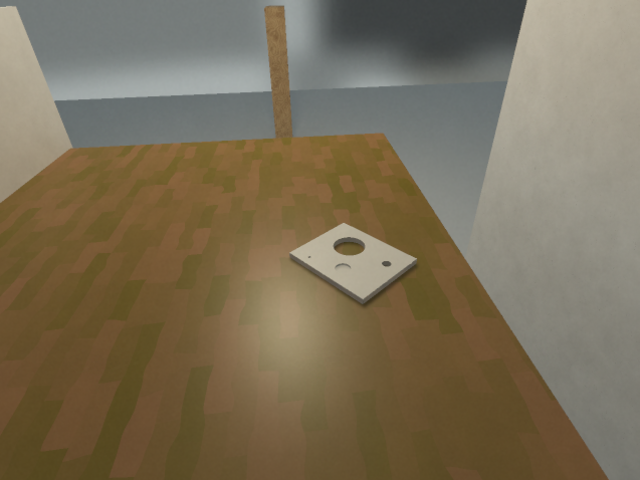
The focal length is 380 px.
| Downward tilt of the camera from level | 34° |
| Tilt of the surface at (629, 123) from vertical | 0° |
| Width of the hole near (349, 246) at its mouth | 5 centimetres |
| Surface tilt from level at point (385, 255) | 0° |
